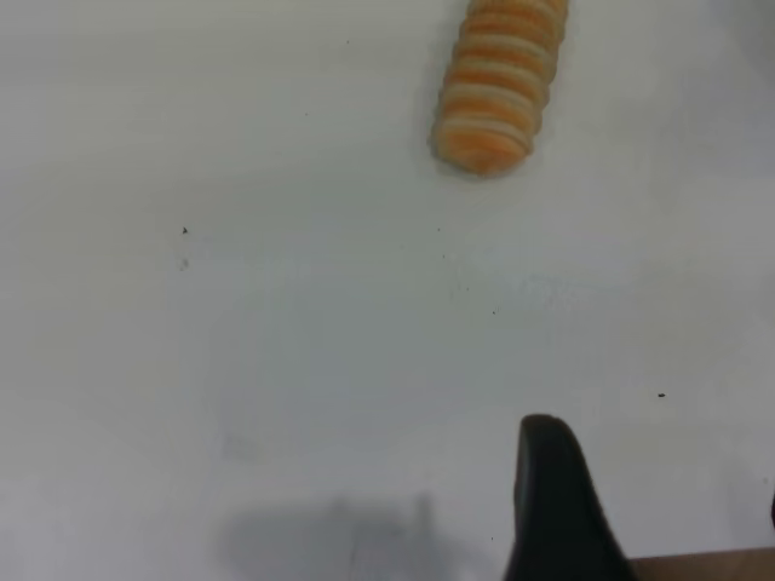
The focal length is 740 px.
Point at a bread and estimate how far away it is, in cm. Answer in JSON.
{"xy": [499, 79], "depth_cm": 44.4}
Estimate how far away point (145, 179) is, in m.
0.459
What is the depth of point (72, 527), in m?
0.404
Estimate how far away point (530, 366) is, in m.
0.437
